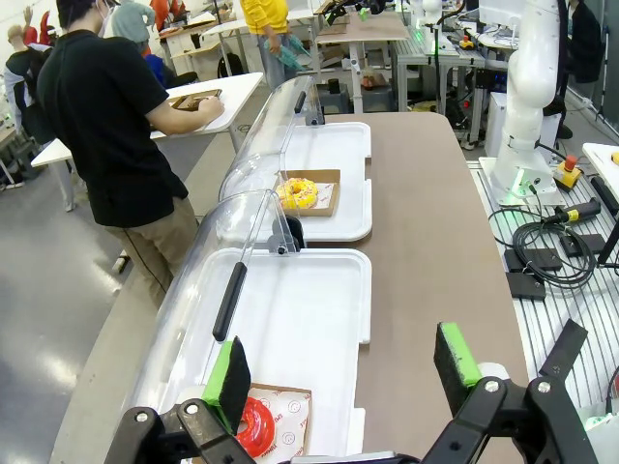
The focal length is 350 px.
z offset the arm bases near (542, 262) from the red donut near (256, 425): 303 millimetres
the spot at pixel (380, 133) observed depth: 923 millimetres
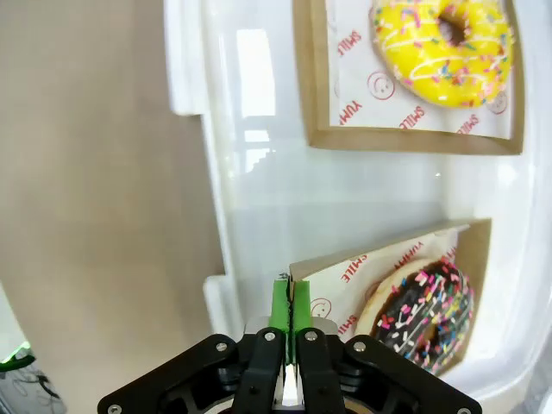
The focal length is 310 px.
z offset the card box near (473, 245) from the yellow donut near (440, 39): 50 millimetres
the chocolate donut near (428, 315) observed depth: 164 millimetres
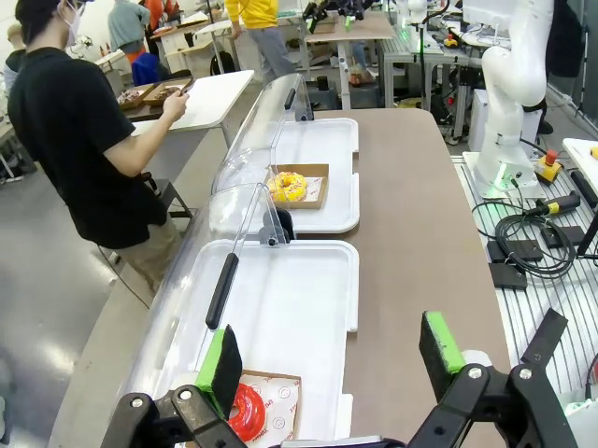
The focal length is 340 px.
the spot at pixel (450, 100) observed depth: 2215 millimetres
